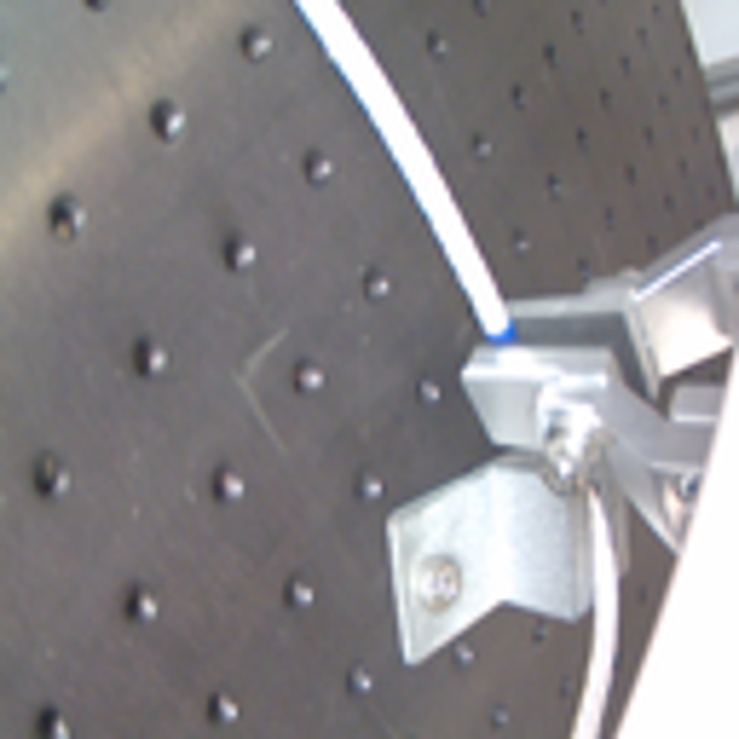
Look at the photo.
Question: what's the real distance pixel column 152, row 620 to the bracket at pixel column 505, row 534
(Unit: cm)
Answer: 9.1cm.

Question: depth from camera for the bracket at pixel column 505, row 534
(Unit: cm)
Answer: 15.6cm.

Question: Compute the depth of pixel column 360, row 141 in camera coordinates. (Unit: cm)
Answer: 13.7cm.

Question: please estimate depth for pixel column 228, row 666
(Unit: cm)
Answer: 11.6cm.

Question: Distance from camera to pixel column 268, row 297: does it exceed 9.3cm? Reply YES or NO.
Answer: YES.

Question: Depth of pixel column 112, row 626 from the viewer? (Unit: cm)
Answer: 10.2cm.

Question: Tell me which of pixel column 308, row 331 and pixel column 568, row 280 is more distant from the lens.
Answer: Pixel column 568, row 280.

